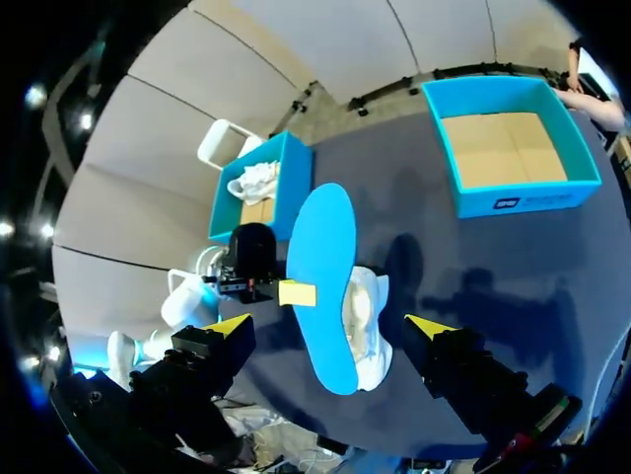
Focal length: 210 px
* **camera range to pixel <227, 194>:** 75.5 centimetres
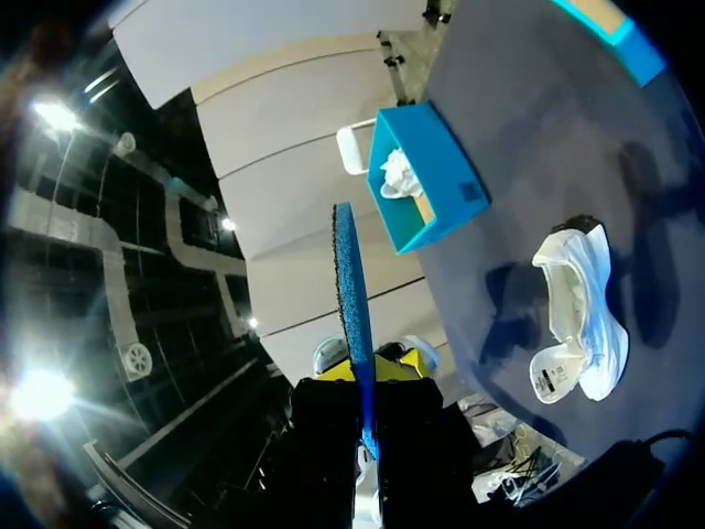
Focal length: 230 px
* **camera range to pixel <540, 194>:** 29.0 centimetres
